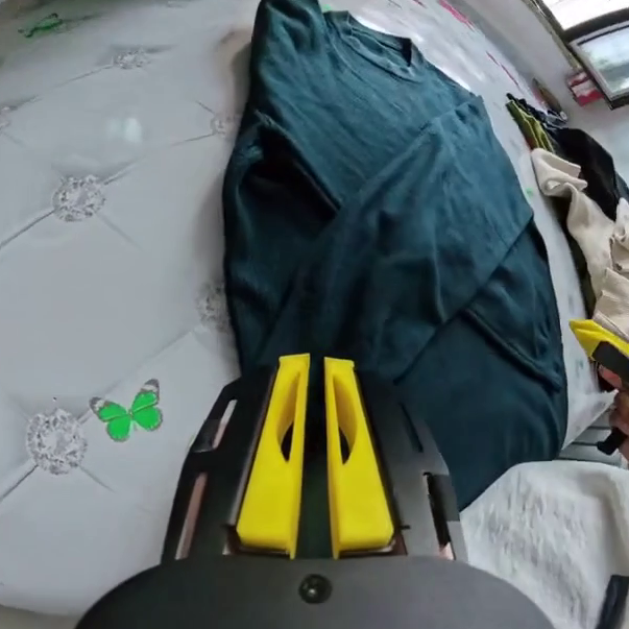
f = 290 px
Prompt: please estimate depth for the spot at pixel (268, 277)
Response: 20.3 centimeters

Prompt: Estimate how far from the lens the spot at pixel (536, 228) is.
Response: 44.6 centimeters

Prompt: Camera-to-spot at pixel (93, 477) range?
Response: 12.8 centimeters

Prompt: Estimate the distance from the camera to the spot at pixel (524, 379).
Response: 35.1 centimeters

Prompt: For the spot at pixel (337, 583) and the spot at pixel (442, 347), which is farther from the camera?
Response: The spot at pixel (442, 347)

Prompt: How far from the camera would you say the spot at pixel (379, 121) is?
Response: 30.4 centimeters

